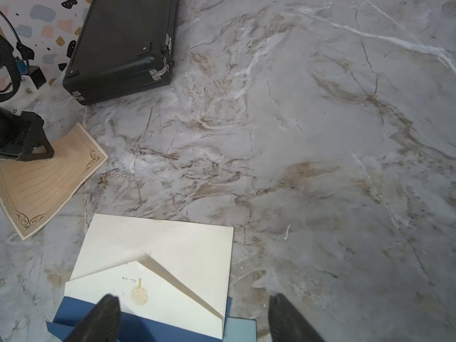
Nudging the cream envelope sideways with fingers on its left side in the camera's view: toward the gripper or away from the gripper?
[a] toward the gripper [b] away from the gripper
a
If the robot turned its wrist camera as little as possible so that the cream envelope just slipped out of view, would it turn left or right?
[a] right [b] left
a
